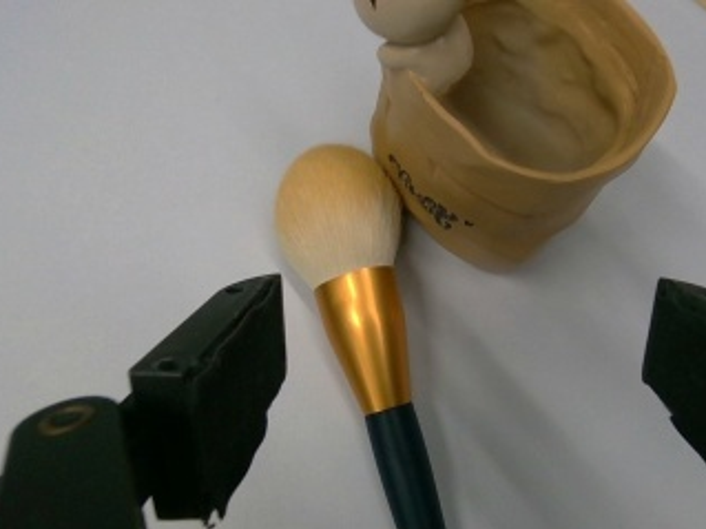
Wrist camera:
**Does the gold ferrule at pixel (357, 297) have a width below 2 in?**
Yes

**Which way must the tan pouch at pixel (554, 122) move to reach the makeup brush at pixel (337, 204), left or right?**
Left

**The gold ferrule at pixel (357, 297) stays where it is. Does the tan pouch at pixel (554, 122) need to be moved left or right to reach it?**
Left

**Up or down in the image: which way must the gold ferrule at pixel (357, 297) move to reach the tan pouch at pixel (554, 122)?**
Up

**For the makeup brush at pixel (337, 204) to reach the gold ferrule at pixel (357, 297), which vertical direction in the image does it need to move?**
Down

